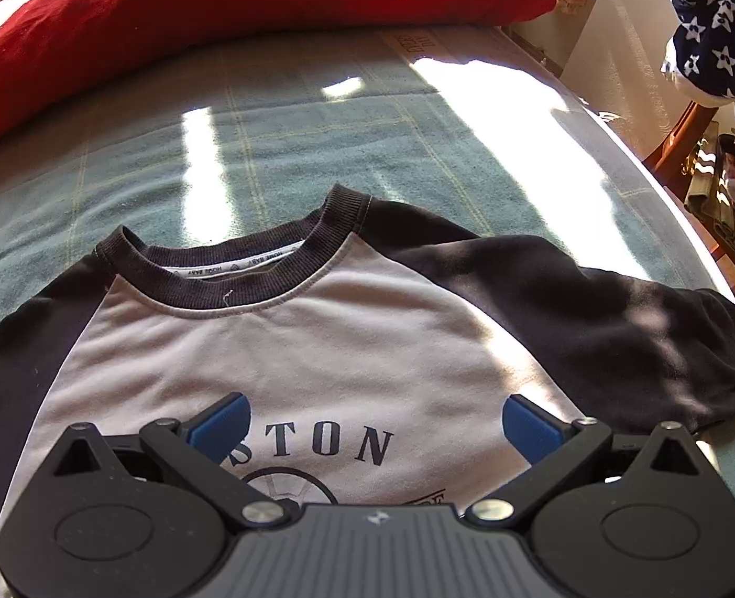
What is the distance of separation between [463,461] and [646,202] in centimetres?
36.3

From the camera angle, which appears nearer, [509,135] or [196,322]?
[196,322]

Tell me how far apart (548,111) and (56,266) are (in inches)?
20.86

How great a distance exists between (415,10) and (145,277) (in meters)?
0.483

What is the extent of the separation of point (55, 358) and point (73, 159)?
0.716 ft

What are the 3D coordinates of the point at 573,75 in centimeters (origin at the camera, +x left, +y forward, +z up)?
(-89.2, 132.9, 98.2)

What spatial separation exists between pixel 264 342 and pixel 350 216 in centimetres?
9.9

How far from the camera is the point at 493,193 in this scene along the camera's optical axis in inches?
12.26

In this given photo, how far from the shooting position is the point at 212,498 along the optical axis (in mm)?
64

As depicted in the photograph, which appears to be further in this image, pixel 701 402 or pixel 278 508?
pixel 701 402

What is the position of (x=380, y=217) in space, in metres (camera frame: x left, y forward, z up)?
(-0.009, 0.257, 0.054)

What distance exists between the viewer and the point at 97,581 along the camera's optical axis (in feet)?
0.116

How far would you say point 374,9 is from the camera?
0.409m

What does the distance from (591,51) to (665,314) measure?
1529mm

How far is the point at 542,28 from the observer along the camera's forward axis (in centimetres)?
143.2

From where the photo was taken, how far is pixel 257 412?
0.194m

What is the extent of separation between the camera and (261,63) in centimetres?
37.5

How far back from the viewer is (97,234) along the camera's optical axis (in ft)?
0.812

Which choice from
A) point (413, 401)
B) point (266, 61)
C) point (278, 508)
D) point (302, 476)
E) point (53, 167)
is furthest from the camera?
point (266, 61)

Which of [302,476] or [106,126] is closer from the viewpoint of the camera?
[302,476]

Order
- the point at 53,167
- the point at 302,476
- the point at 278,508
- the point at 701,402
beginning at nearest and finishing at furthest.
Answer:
the point at 278,508
the point at 302,476
the point at 701,402
the point at 53,167

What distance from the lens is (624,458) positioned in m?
0.078

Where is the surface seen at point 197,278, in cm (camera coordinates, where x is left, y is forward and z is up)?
(10.6, 22.8, 1.3)
